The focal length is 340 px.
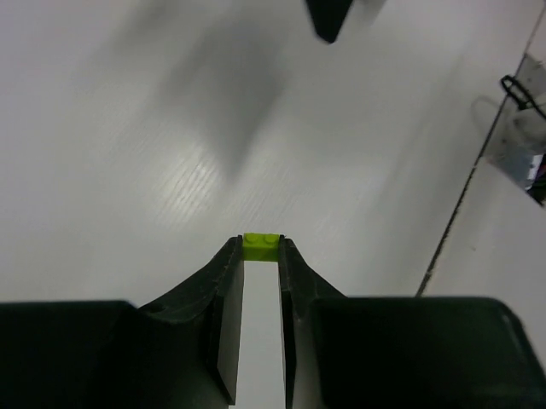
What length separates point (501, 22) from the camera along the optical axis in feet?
1.667

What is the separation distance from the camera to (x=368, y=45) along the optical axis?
42.3 cm

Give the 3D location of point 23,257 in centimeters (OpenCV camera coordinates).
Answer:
(-21.6, 4.5, 28.3)

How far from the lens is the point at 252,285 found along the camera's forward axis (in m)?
0.340

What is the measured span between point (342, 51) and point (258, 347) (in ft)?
1.163

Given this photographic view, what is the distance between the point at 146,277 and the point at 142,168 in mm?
104

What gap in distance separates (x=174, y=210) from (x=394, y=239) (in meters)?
0.255

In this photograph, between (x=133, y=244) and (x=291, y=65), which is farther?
(x=291, y=65)

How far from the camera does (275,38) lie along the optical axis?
38.3 cm

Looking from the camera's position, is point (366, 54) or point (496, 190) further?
point (496, 190)

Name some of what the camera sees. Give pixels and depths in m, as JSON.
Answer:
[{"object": "lime brick", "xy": [261, 244], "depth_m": 0.142}]

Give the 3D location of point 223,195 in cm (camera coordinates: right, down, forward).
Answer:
(-5.3, -0.9, 34.2)

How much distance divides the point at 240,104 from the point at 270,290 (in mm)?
201

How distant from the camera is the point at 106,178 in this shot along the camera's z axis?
12.21 inches

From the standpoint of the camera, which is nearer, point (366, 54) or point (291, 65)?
point (291, 65)

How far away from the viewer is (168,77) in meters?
0.339

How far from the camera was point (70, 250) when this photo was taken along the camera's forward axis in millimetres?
294

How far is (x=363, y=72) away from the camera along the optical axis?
41.5cm
